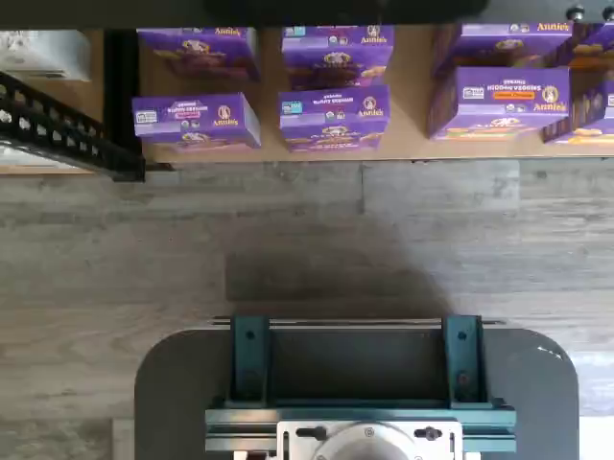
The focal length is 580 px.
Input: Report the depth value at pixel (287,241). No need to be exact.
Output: about 1016 mm
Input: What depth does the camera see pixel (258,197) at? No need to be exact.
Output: about 1019 mm
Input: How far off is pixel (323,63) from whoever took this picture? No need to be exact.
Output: about 776 mm
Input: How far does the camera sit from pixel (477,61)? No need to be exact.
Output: about 832 mm
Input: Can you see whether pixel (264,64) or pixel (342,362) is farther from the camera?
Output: pixel (264,64)
